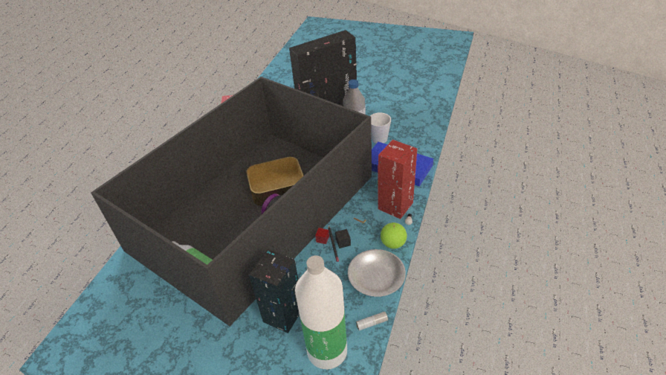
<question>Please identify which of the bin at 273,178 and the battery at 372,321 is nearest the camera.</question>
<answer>Closer: the battery</answer>
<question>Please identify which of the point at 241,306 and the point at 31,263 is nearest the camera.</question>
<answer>Closer: the point at 241,306</answer>
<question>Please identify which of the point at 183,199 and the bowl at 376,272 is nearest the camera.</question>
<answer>Closer: the bowl at 376,272</answer>
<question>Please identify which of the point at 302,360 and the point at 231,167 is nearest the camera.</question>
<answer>Closer: the point at 302,360</answer>
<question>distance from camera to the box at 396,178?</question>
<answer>Depth: 4.1 ft.</answer>
